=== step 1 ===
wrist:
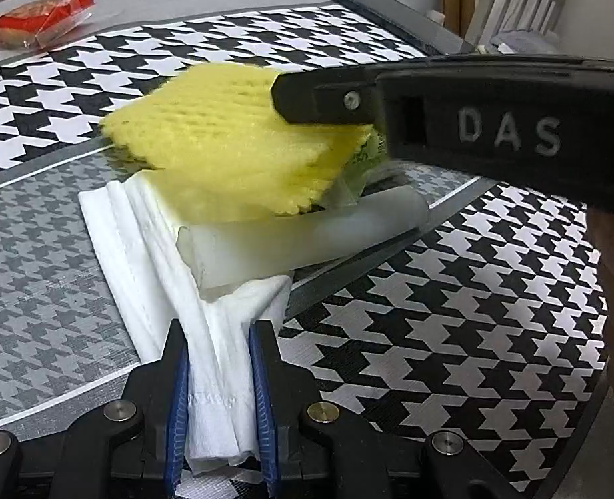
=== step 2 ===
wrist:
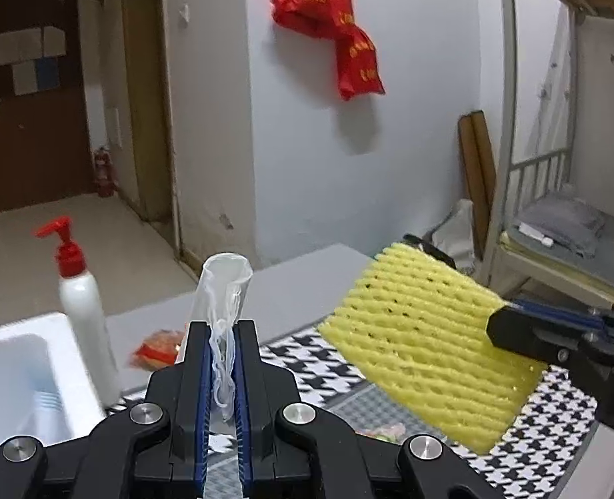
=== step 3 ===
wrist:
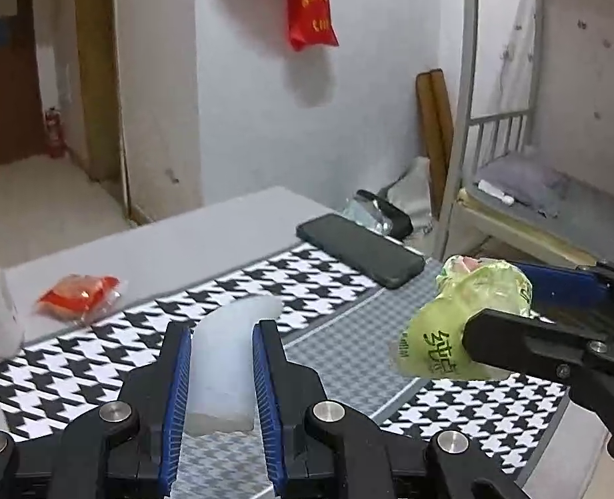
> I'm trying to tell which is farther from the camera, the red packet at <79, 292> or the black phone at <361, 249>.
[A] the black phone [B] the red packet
A
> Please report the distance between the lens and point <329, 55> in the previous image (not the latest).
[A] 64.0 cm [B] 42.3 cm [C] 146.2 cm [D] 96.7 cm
C
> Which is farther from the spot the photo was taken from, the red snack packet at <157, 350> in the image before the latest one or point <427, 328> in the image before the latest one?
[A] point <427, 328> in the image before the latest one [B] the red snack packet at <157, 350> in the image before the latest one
B
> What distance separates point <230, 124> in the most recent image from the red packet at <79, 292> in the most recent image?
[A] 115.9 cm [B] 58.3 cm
A
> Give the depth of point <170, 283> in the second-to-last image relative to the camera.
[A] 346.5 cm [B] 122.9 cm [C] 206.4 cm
C
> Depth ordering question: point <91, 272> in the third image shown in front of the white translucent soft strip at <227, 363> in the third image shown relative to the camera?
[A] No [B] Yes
A
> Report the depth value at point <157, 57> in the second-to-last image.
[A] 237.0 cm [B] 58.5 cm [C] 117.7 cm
A
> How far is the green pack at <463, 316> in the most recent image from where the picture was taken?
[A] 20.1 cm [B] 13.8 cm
B
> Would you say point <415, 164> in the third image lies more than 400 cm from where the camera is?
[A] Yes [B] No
B
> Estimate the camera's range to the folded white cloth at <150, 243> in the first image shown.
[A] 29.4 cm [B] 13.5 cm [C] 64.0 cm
B
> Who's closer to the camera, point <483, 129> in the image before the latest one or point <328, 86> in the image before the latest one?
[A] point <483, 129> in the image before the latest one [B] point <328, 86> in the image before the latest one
B
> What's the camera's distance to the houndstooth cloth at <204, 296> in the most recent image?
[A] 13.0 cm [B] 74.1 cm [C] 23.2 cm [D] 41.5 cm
D
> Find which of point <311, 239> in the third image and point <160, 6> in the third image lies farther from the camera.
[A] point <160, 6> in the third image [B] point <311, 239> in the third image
A
